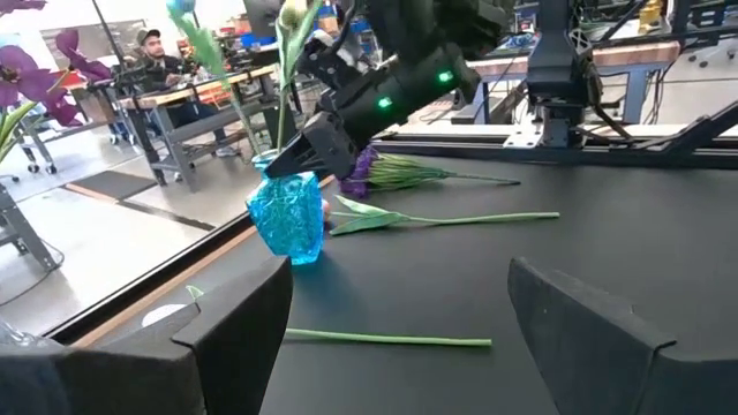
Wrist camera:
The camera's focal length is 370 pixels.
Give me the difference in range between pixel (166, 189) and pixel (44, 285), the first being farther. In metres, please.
Something like 1.331 m.
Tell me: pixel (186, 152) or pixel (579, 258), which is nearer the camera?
Pixel (579, 258) is nearer.
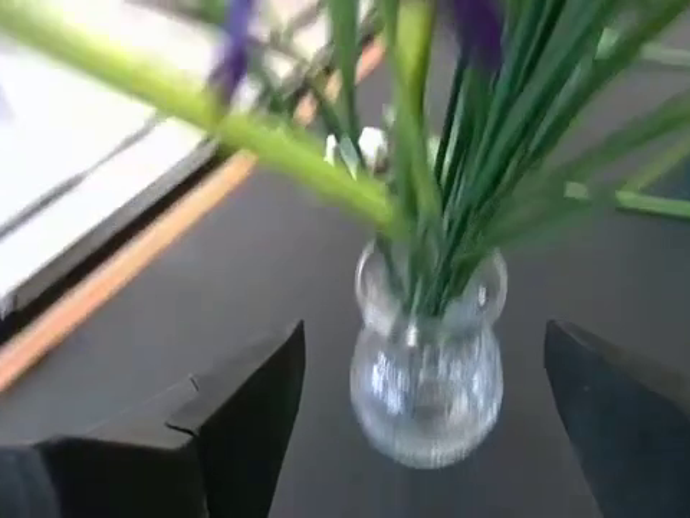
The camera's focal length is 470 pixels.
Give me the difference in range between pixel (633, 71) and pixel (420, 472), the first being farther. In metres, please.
Something like 0.165 m.
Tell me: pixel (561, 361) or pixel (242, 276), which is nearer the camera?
Pixel (561, 361) is nearer.
